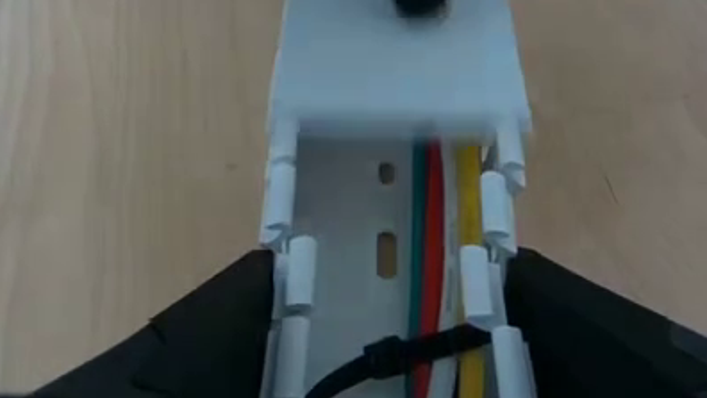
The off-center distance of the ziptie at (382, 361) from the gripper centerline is 2 mm left.
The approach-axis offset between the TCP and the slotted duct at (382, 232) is 29 mm.
